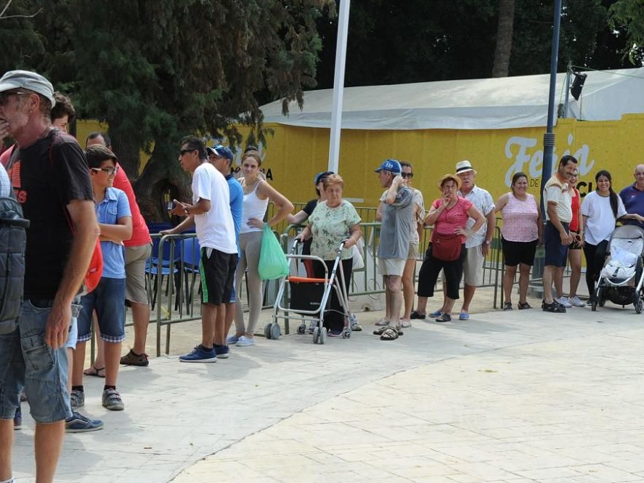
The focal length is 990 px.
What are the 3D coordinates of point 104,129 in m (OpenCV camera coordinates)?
(-4.49, -2.31, 20.50)

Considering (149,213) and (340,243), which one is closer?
(340,243)

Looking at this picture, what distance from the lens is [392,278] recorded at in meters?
10.4

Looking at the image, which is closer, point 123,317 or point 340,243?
point 123,317

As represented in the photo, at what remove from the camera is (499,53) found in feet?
108

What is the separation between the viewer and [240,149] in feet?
76.7

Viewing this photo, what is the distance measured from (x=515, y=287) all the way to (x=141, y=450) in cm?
1017

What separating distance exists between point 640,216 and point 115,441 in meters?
9.01

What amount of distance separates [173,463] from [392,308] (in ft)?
16.3

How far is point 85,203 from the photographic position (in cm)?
443

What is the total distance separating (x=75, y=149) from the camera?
4427 millimetres

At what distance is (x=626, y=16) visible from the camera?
937 inches

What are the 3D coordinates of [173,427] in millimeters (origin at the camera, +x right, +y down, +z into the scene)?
(-946, 1188, 6347)

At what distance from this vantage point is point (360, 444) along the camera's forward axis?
6.10 meters

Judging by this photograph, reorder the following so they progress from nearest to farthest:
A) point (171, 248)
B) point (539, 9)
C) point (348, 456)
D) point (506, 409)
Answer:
point (348, 456) < point (506, 409) < point (171, 248) < point (539, 9)

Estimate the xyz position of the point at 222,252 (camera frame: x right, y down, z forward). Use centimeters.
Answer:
(-83, 9, 825)

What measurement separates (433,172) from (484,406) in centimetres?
1390

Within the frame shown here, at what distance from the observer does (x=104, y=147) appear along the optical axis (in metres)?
6.79

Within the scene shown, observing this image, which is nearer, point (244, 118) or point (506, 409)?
point (506, 409)

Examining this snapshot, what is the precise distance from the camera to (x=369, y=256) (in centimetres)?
1225

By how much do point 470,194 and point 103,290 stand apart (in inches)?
256

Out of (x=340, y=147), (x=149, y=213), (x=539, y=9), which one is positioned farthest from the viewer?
(x=539, y=9)

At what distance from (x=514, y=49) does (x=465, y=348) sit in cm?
2670
